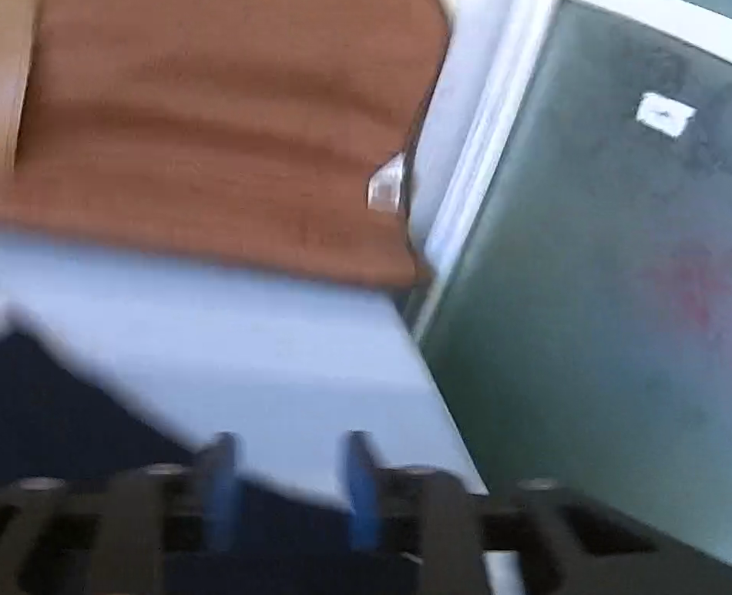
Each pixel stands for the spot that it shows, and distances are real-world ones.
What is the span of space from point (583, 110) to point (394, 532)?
44.8 cm

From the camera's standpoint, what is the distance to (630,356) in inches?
15.49

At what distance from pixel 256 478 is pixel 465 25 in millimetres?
419

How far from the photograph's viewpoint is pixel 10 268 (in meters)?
0.232

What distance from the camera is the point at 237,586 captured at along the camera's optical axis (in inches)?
5.68

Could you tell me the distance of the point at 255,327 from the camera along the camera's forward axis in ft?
0.817

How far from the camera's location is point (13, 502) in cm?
7.2

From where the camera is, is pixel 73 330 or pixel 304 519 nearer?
pixel 304 519

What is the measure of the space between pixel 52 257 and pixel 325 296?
5.47 inches

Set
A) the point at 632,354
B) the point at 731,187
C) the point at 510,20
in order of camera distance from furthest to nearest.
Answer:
1. the point at 510,20
2. the point at 632,354
3. the point at 731,187

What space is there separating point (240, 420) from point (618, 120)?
1.250ft

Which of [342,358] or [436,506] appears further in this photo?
[342,358]

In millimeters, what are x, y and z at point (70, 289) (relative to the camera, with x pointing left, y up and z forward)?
(133, 4, 235)

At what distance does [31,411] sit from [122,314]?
0.228 feet

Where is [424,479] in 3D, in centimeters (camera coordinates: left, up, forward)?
(-1.0, -3.0, 9.4)

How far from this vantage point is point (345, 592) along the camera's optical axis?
0.501ft

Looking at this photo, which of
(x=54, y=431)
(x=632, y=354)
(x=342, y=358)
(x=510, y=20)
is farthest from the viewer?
(x=510, y=20)

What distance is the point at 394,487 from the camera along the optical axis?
0.310ft

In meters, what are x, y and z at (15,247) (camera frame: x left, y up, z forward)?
(0.174, 0.027, 0.248)

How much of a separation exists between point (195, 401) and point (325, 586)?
86 mm

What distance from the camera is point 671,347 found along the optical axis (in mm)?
365

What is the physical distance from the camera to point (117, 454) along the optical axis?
0.557ft

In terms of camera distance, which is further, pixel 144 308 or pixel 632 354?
pixel 632 354
